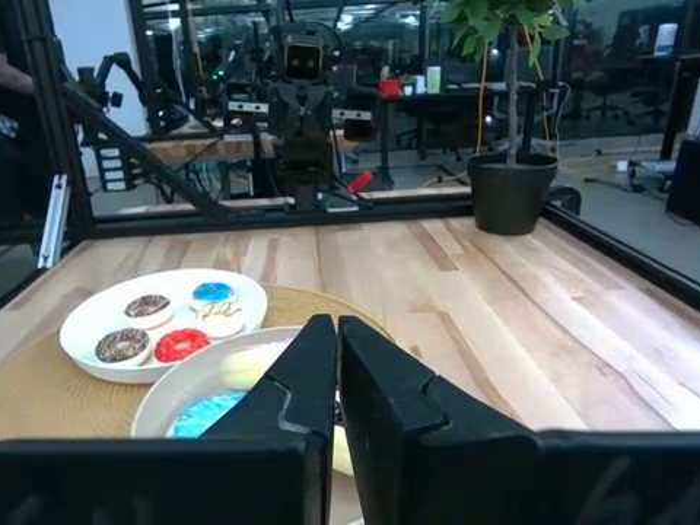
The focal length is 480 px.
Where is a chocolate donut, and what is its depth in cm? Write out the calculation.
Position in the image: (123, 344)
Endpoints: (95, 353), (148, 338)
Span in the image = √((148 - 95)² + (353 - 338)²) = 55 px
True span ≈ 4.6 cm
Depth = focal length × true span / span in the image = 480 × 4.6 / 55 = 40.1 cm
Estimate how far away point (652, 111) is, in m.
4.082
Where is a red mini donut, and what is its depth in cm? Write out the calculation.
Position in the image: (185, 341)
Endpoints: (155, 353), (206, 336)
Span in the image = √((206 - 155)² + (353 - 336)²) = 54 px
True span ≈ 4.5 cm
Depth = focal length × true span / span in the image = 480 × 4.5 / 54 = 40.0 cm
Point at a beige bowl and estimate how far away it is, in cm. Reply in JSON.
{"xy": [191, 381], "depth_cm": 35.2}
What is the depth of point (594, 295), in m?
0.485
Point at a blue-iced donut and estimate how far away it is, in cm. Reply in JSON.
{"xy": [204, 410], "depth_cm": 29.7}
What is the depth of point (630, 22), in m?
3.881
